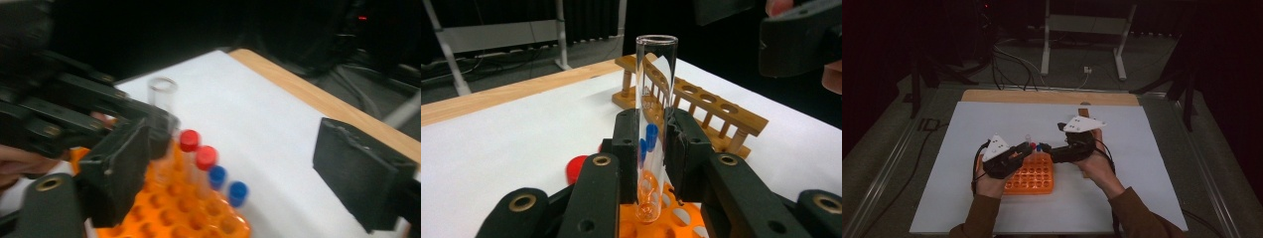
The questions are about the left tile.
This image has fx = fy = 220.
| the spot at pixel [257, 210] depth value | 27 centimeters. |
| more remote of the spot at pixel [104, 106] and the spot at pixel [406, 78] | The spot at pixel [406, 78]. |
| the spot at pixel [364, 89] compared to the spot at pixel [317, 221], nearer | The spot at pixel [317, 221]. |
| sensor-to-spot at pixel [348, 91] distance | 150 centimeters. |
| the spot at pixel [371, 18] z-depth | 160 centimeters. |
| distance from the spot at pixel [317, 221] to the spot at pixel [348, 91] | 153 centimeters. |
